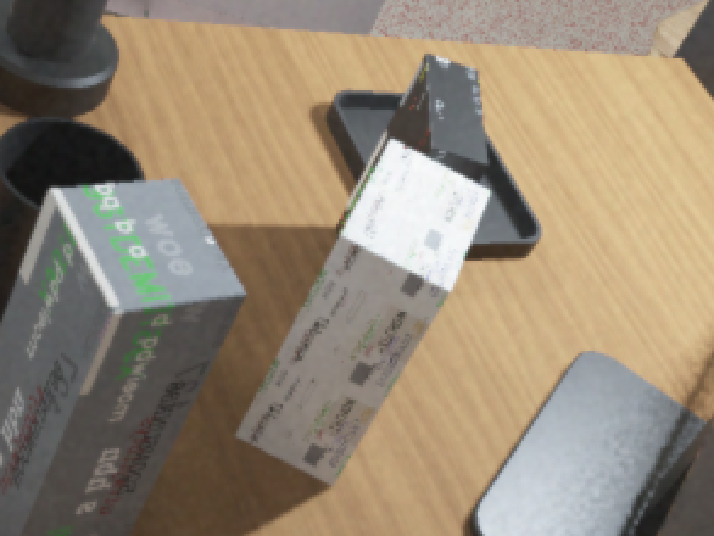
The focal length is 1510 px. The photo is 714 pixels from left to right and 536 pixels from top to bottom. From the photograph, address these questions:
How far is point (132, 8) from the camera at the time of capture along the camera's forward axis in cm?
210.5

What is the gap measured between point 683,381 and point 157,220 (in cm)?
51.7

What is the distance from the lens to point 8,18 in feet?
3.327

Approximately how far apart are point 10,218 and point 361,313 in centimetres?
20.0

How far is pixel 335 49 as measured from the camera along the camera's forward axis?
1209mm

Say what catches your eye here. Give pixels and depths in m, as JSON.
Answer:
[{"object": "box", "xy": [366, 313], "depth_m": 0.806}]

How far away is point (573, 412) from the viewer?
0.998 m

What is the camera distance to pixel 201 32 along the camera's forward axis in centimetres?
115.6

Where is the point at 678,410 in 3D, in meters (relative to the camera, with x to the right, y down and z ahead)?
(0.223, 0.099, 1.040)

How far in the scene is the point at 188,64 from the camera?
44.17 inches

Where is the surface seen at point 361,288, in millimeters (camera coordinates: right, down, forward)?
(3, 11, 798)

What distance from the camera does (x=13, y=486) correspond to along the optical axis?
74.9 cm

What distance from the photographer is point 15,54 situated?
39.33 inches

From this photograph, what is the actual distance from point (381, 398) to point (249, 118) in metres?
0.334

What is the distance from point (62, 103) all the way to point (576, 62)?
520 mm
